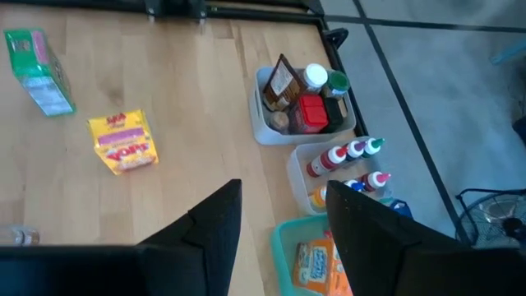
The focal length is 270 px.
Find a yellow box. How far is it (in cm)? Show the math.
Location: (123, 141)
Endpoints: (95, 149), (150, 132)
Size in pixels = √((150 − 95)² + (149 − 132)²) = 58 px
Actual size ≈ 7.1 cm
Distance from the camera = focal length × actual size ÷ size in pixels = 270 × 7.1 ÷ 58 = 33.1 cm
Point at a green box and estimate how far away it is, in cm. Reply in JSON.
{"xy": [37, 70], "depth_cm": 34.4}
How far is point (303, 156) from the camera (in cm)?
52.5
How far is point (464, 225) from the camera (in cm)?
163.2
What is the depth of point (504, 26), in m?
2.821
